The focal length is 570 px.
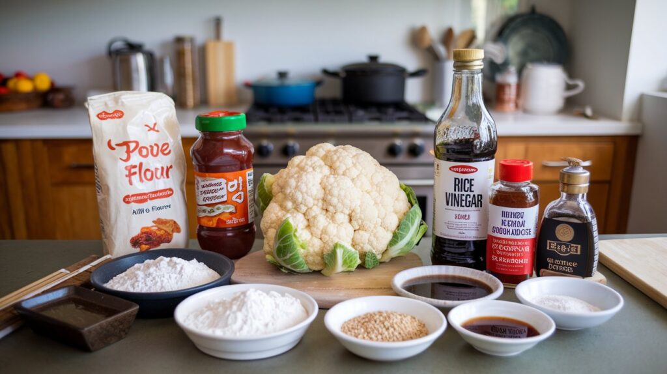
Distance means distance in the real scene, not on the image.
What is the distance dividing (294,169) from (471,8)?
2.07m

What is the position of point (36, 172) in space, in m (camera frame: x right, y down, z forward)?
(-1.19, -0.06, 2.29)

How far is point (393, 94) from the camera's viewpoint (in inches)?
101

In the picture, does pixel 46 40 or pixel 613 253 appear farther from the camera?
pixel 46 40

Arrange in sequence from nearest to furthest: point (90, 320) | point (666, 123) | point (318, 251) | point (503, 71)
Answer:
point (90, 320)
point (318, 251)
point (666, 123)
point (503, 71)

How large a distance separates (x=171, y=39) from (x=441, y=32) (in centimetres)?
134

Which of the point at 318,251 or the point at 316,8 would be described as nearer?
the point at 318,251

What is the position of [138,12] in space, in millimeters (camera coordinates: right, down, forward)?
(-950, -848, 2766)

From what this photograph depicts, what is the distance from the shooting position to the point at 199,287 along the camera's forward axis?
2.77ft

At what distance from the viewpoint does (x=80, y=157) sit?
7.44 ft

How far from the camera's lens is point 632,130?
7.58 ft

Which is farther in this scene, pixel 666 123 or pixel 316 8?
pixel 316 8

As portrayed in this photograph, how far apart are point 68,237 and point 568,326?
2.12 m

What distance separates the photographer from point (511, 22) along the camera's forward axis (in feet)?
9.11

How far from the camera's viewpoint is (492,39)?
9.29 ft

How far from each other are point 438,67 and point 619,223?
1087mm

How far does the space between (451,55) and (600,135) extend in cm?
82

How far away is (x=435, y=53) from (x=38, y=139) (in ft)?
5.99

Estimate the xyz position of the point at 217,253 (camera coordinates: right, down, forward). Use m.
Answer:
(-0.21, 0.12, 1.04)

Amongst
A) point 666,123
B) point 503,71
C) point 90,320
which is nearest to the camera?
point 90,320

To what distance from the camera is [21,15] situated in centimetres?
273

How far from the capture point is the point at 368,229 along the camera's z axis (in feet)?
3.36

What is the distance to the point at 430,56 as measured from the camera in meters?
2.86
